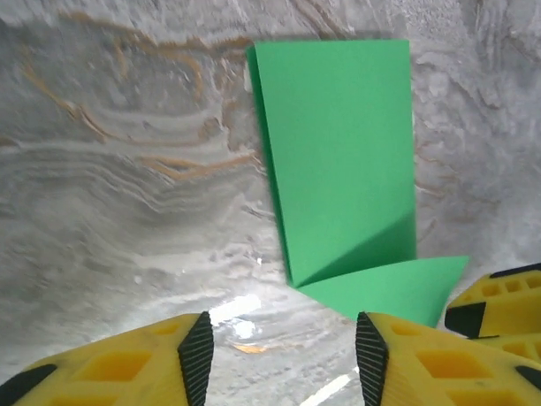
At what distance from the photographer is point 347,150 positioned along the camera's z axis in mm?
166

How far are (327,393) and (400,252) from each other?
3.38 inches

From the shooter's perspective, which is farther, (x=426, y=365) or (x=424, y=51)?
(x=424, y=51)

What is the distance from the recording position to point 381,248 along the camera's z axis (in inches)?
7.39

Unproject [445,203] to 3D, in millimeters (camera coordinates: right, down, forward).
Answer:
(119, 1, 230)

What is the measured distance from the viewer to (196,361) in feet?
0.28

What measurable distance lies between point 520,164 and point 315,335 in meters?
0.26

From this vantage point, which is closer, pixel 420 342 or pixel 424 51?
pixel 420 342

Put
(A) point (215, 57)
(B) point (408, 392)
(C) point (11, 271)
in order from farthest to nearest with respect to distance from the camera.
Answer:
(A) point (215, 57) → (C) point (11, 271) → (B) point (408, 392)

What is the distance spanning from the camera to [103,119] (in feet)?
0.34

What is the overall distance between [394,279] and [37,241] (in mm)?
163

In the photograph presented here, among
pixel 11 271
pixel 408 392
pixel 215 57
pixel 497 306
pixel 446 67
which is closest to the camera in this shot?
pixel 408 392

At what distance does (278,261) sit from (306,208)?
0.03m

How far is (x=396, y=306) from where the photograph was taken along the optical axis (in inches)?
7.57

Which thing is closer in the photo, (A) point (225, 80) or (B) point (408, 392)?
(B) point (408, 392)

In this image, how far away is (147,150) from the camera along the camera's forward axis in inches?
4.45

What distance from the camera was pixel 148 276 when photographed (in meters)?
0.12

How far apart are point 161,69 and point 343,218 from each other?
103mm

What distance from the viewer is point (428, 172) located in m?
0.21

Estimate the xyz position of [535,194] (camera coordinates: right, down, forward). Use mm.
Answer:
(262, -9, 333)

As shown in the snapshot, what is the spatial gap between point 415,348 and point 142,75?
10.7 cm

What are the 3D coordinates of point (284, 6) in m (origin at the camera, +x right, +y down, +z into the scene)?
(0.006, -0.080, 0.139)

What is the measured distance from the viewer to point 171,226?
0.394 feet
